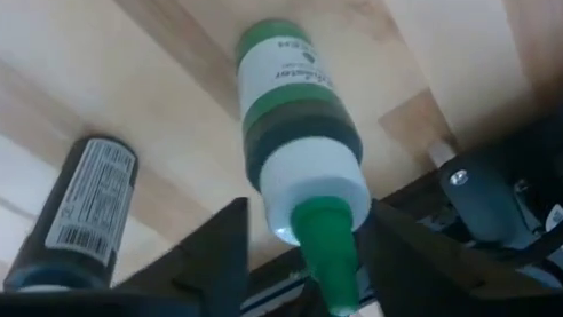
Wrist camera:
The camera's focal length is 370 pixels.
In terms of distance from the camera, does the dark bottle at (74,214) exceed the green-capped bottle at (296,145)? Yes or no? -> yes
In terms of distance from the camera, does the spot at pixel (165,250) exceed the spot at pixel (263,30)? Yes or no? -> yes
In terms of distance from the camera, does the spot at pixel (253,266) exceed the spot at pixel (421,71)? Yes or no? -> yes
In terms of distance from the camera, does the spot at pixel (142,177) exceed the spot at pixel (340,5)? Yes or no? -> yes
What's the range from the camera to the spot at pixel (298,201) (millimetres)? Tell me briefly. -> 89 millimetres from the camera.
